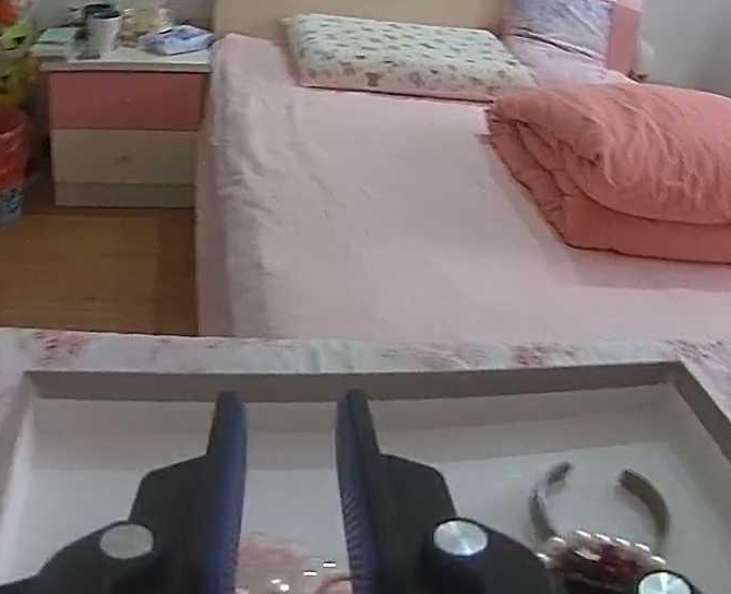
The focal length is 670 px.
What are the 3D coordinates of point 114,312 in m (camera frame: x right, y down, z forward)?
(-0.585, 0.042, 1.491)

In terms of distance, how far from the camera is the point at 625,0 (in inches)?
82.71

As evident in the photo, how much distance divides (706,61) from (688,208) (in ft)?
5.854

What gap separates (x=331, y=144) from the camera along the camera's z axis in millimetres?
1372

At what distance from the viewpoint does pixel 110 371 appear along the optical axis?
0.852ft

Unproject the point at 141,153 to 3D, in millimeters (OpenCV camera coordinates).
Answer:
(-626, -401, 1776)

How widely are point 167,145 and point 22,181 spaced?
44.3 centimetres

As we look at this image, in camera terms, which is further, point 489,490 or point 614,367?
point 614,367

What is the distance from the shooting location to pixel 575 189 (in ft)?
3.905

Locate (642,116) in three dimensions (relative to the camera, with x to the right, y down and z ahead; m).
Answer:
(0.534, -0.332, 1.169)

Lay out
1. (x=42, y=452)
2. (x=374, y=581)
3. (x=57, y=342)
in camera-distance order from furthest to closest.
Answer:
(x=57, y=342)
(x=42, y=452)
(x=374, y=581)

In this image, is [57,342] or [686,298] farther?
[686,298]

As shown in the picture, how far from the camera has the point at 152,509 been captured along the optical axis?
87 mm

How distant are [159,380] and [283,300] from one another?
64.9cm

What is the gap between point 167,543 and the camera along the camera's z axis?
8.1cm

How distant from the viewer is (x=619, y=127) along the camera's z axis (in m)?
1.131

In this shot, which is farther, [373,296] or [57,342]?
[373,296]

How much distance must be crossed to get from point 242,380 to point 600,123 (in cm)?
104.3

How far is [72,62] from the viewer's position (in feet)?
5.219

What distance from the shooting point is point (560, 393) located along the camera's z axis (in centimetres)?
32.0

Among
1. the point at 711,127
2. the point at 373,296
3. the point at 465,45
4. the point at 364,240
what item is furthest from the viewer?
the point at 465,45

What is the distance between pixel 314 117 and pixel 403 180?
1.054 feet

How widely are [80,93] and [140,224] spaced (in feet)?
1.340
